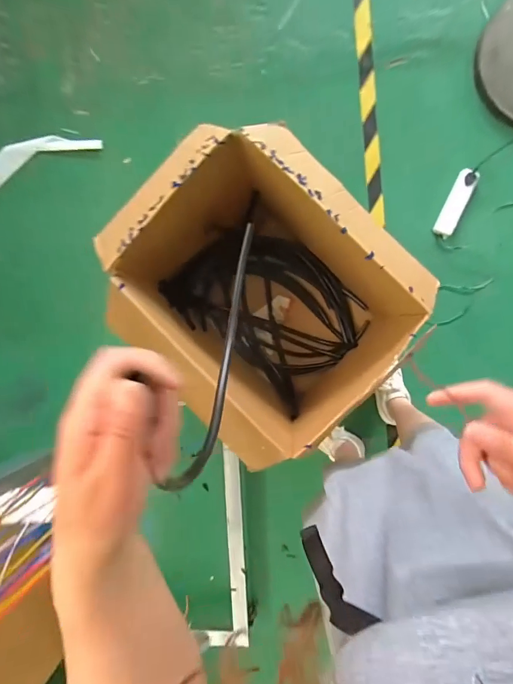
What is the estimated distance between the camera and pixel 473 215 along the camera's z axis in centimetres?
113.2

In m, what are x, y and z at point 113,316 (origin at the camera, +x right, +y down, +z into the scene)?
(-0.311, -0.055, 0.851)

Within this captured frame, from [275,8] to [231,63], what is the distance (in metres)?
0.190

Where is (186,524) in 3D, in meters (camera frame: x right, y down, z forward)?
(-0.224, 0.585, 1.257)

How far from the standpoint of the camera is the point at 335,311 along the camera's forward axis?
3.796 ft

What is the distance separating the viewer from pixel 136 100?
46.55 inches

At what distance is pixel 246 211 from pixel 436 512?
85.9 centimetres

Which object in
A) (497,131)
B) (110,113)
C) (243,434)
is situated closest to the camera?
(243,434)

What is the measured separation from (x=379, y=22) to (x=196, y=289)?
991 millimetres

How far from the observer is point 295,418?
1021 mm

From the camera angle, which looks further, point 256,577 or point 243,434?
point 256,577

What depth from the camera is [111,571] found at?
23.3cm

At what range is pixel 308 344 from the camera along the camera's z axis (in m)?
1.180

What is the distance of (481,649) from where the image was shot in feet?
0.658

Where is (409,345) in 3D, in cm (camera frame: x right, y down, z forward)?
(28.7, 0.6, 73.3)

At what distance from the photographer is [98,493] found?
0.198 m

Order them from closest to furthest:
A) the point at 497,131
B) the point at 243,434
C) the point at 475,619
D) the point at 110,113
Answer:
the point at 475,619 → the point at 243,434 → the point at 497,131 → the point at 110,113

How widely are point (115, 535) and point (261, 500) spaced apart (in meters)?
1.083

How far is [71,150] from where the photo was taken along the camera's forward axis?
47.46 inches

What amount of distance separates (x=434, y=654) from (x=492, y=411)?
163mm

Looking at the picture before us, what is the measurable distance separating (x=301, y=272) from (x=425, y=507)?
780 millimetres

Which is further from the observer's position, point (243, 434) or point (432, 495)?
point (243, 434)

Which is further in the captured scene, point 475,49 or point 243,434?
point 475,49
